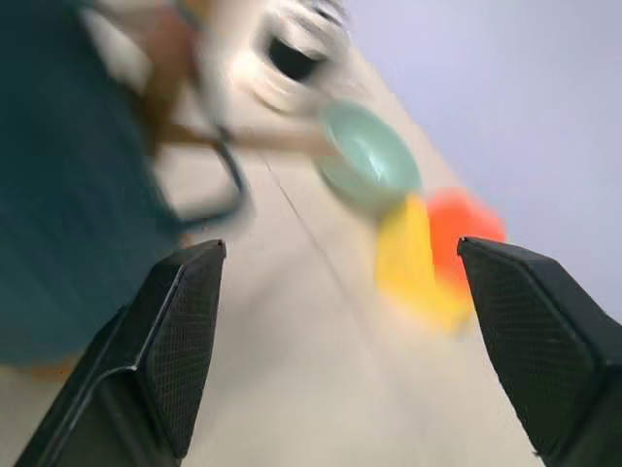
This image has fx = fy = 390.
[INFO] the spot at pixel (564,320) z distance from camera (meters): 0.062
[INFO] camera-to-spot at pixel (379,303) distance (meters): 0.379
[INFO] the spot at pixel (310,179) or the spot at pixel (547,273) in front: spot at pixel (547,273)
